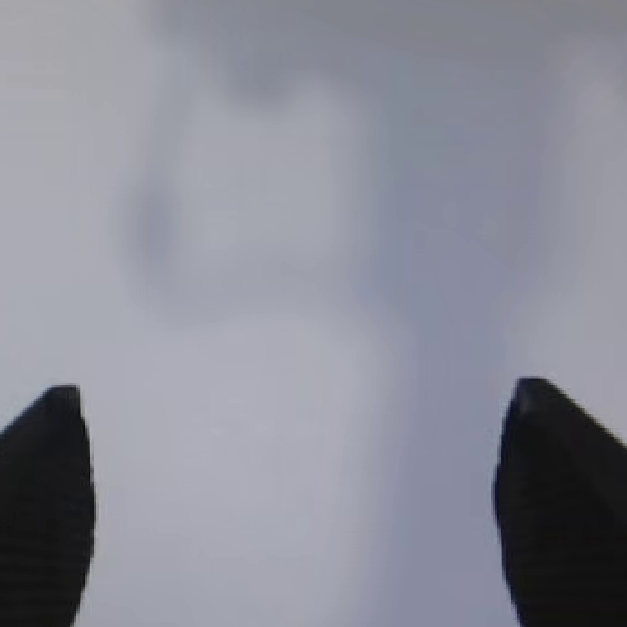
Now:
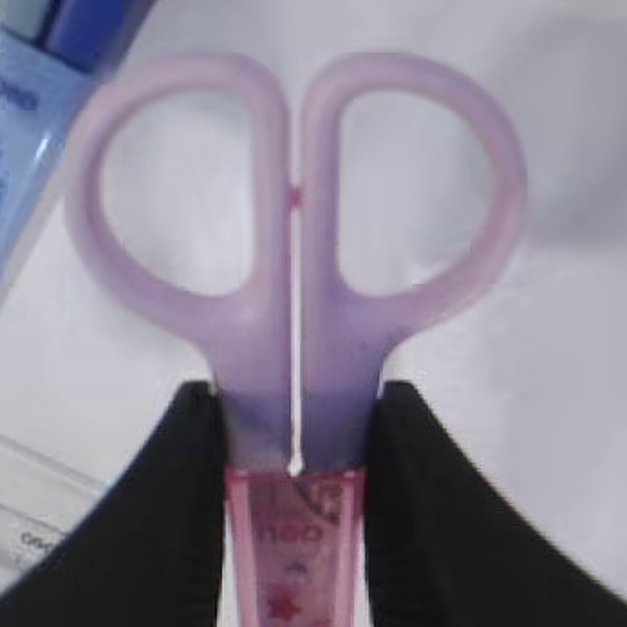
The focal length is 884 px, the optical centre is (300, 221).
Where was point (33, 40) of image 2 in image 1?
out of view
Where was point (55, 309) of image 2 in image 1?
out of view
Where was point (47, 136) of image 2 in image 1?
out of view
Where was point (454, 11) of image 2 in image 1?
out of view
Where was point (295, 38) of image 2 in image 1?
out of view
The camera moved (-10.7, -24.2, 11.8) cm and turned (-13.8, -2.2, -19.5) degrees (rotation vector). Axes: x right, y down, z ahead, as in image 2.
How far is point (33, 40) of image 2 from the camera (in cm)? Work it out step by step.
Same point in image 1: out of view, so can't triangulate
Estimated depth ~ 14.6 cm
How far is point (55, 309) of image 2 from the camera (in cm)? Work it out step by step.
Same point in image 1: out of view, so can't triangulate
Estimated depth ~ 17.1 cm
